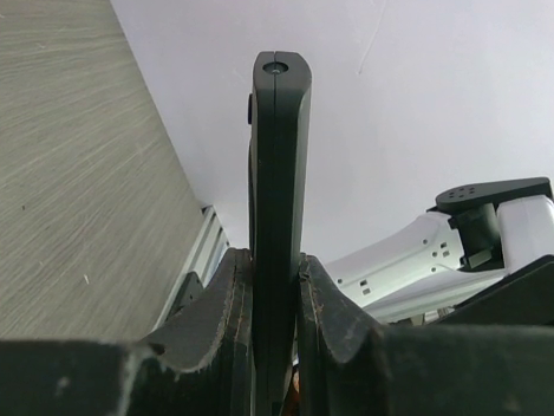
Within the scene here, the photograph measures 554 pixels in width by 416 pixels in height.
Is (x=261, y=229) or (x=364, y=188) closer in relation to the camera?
(x=261, y=229)

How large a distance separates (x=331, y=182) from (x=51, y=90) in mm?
467

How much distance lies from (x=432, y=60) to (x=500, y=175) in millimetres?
228

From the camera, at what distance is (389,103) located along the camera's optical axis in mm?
732

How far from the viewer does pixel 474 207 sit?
49.5 cm

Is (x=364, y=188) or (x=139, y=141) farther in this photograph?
(x=364, y=188)

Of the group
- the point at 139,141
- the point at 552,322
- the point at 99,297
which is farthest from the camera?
the point at 139,141

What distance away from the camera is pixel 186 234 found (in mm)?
661

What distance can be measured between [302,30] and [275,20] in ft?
0.14

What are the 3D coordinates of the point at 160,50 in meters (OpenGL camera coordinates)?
(-0.176, 0.238, -0.697)

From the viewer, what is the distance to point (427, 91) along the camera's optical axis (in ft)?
2.38

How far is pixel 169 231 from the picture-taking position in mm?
606

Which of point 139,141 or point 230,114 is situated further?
point 230,114

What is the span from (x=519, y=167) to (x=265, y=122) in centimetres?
78.9

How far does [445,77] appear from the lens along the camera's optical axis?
2.348ft

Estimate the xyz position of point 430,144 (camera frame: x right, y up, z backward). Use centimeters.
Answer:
(25.3, 10.4, -75.6)

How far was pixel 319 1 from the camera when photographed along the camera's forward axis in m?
0.68

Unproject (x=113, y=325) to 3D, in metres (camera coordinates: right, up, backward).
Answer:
(-0.145, -0.104, -0.414)

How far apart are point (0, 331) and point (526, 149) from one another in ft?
2.52

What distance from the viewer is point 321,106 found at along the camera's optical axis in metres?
0.73

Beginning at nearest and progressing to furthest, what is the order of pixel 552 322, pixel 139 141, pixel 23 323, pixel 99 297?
pixel 552 322
pixel 23 323
pixel 99 297
pixel 139 141

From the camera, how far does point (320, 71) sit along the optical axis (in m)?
0.71

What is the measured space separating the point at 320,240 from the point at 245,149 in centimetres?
21.0
